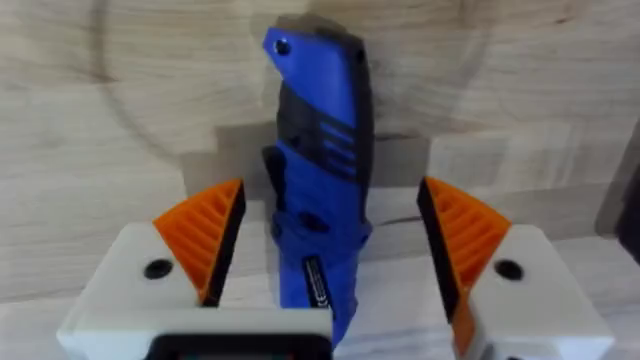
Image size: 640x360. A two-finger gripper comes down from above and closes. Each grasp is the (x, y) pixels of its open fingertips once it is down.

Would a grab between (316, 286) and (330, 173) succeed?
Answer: No

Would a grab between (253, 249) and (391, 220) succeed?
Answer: Yes

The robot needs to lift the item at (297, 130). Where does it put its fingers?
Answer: [[251, 192], [382, 184]]

